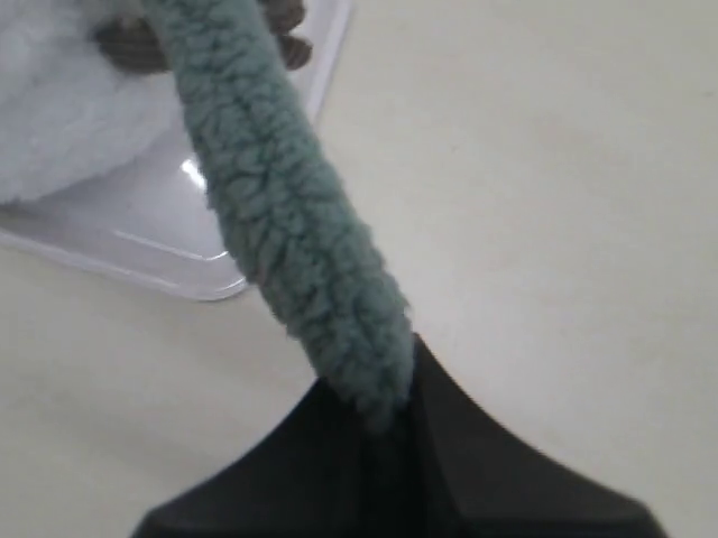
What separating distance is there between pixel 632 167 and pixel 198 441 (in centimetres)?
29.1

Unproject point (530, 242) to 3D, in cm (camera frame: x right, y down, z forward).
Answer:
(9.9, -0.3, 31.9)

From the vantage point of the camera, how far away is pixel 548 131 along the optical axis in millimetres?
326

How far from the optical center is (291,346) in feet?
0.931

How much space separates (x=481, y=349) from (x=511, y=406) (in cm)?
3.7

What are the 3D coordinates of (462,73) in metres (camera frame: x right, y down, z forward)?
(0.059, -0.099, 0.316)

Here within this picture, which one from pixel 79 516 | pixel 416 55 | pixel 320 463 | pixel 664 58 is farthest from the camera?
pixel 664 58

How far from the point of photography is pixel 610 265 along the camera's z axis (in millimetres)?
330

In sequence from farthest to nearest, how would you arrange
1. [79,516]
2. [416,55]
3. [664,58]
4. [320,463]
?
[664,58]
[416,55]
[79,516]
[320,463]

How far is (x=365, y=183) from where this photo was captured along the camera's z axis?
0.977ft

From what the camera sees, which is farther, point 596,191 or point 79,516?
point 596,191

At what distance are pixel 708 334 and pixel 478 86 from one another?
20.8 cm

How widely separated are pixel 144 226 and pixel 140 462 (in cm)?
11.2

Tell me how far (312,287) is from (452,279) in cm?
22.4

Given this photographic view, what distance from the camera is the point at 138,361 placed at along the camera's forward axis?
0.875ft

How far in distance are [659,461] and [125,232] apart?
325mm

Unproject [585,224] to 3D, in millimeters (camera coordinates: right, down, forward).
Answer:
(134, -13, 328)

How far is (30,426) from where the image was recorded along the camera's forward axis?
0.255 m

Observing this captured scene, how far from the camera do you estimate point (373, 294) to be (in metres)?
0.093

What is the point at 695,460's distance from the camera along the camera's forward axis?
336 mm

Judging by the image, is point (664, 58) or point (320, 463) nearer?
point (320, 463)

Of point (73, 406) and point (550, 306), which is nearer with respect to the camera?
point (73, 406)

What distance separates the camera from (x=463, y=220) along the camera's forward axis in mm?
310
